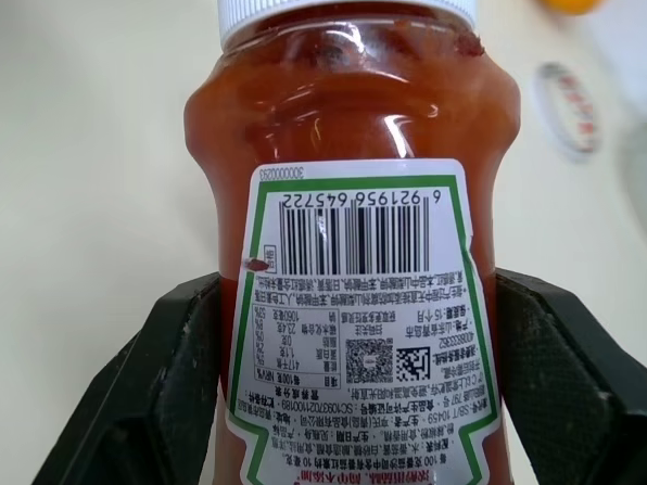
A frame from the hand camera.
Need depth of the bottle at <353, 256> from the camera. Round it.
around 3 in
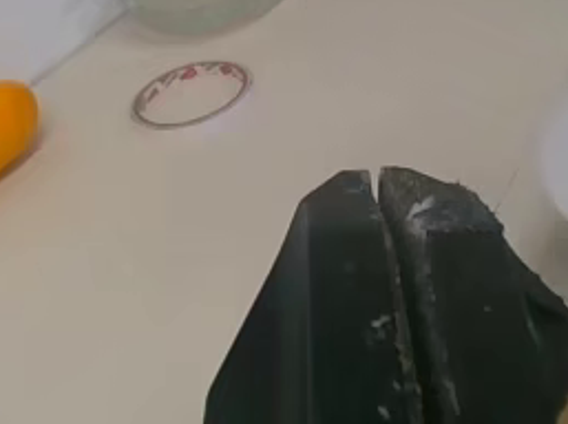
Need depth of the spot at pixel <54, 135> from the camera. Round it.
around 24 in
